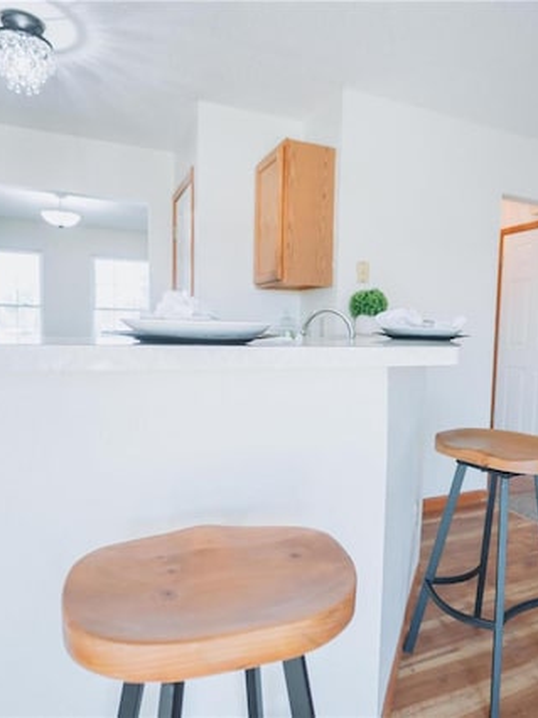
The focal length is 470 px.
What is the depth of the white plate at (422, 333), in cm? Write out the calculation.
Edges: (380, 332), (463, 335)
Physical span: about 25.1 cm
Span in pixels = sqrt((463 - 380)^2 + (335 - 332)^2) = 83 px
Distance from the camera = focal length * physical span / span in pixels = 470 * 25.1 / 83 = 142.1 cm
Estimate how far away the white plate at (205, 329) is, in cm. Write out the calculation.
Edges: (125, 327), (266, 331)
Physical span: about 27.4 cm
Span in pixels = sqrt((266 - 125)^2 + (331 - 327)^2) = 141 px
Distance from the camera = focal length * physical span / span in pixels = 470 * 27.4 / 141 = 91.3 cm
